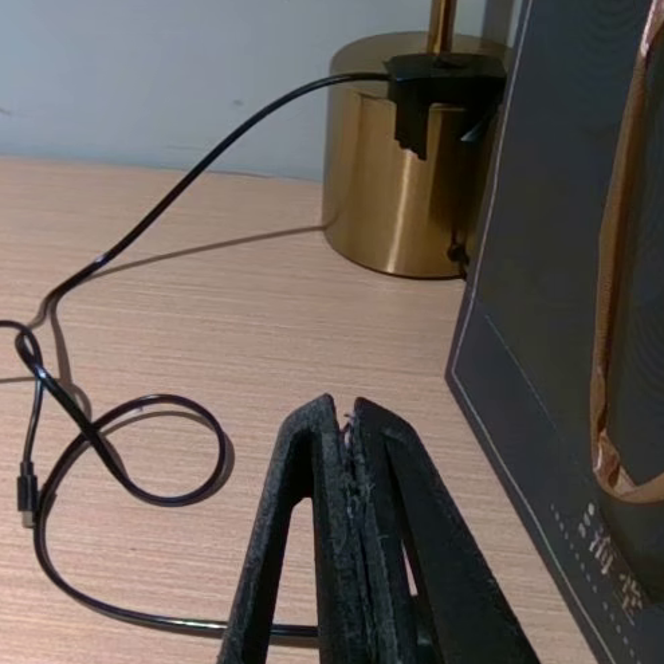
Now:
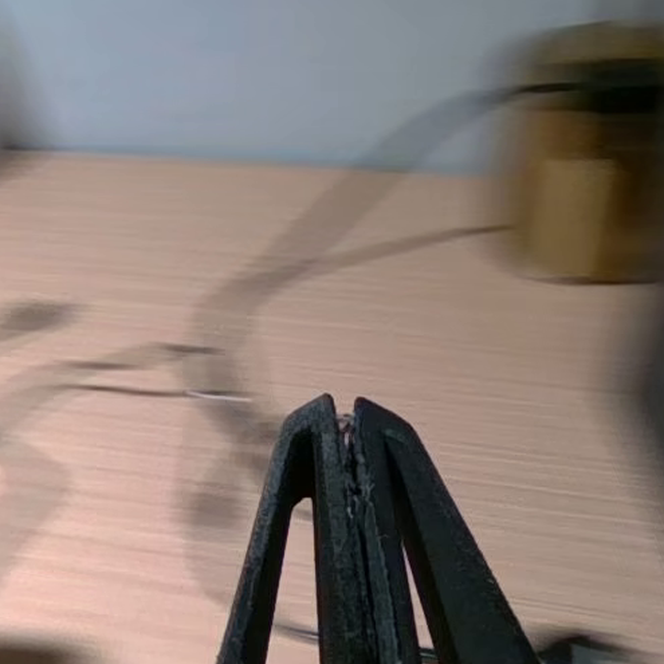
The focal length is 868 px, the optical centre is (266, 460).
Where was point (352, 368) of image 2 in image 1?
[191, 356]
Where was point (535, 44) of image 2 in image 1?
[361, 46]
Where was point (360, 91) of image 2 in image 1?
[194, 92]
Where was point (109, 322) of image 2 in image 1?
out of view
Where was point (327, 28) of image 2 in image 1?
[160, 26]
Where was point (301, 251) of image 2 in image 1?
[134, 245]
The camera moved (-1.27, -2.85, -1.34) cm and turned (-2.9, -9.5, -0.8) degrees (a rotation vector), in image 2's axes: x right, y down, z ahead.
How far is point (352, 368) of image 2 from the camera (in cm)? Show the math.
Same point in image 1: (191, 356)
Lens distortion: small
Corrected for the turn = (191, 356) rotated by (2.9, 9.5, 0.8) degrees = (337, 311)
Shift in y = 311 − 368 = -57 px
Pixels from centre = 311 − 460 = -149 px
Depth = (focal length × move down − pixels from centre × move ahead) ÷ shift = (868 × (-2.85) − (-149) × (-1.34)) ÷ (-57) = (-2473.8 − 199.66) ÷ (-57) = -2673.46 ÷ (-57) = 46.9 cm
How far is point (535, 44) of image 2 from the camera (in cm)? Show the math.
Same point in image 1: (361, 46)
Lens distortion: small
Corrected for the turn = (361, 46) rotated by (2.9, 9.5, 0.8) degrees = (522, -22)
Shift in y = -22 − 44 = -66 px
Pixels from centre = -22 − 460 = -482 px
Depth = (focal length × move down − pixels from centre × move ahead) ÷ shift = (868 × (-2.85) − (-482) × (-1.34)) ÷ (-66) = (-2473.8 − 645.88) ÷ (-66) = -3119.68 ÷ (-66) = 47.3 cm
